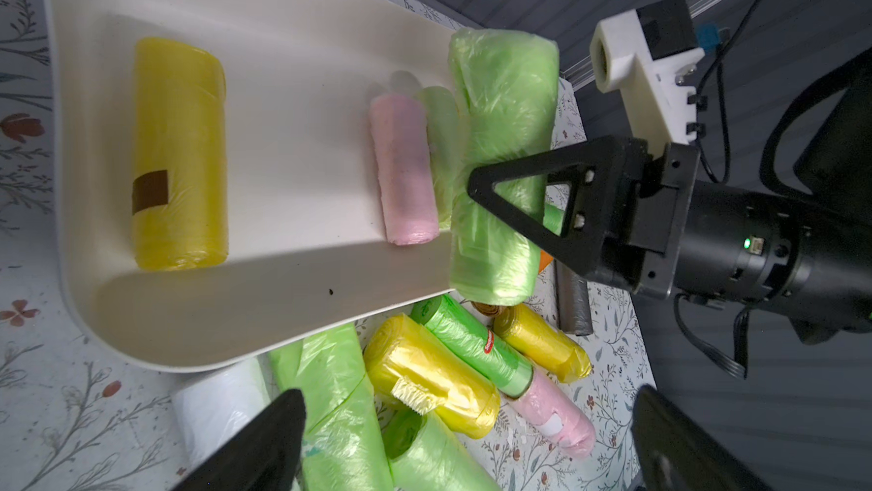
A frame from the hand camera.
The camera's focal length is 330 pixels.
up-down alignment to the cream-white storage box at (300,49), tool frame - 3.1 in up.
delta to the yellow roll at (177,151) (gripper frame) - 6.6 in to the left / 1.3 in up / 4.9 in forward.
lateral correction for the cream-white storage box at (300,49) - Left.
the cream-white storage box at (300,49) forward distance from tips along the gripper's pointing direction - 11.0 in.
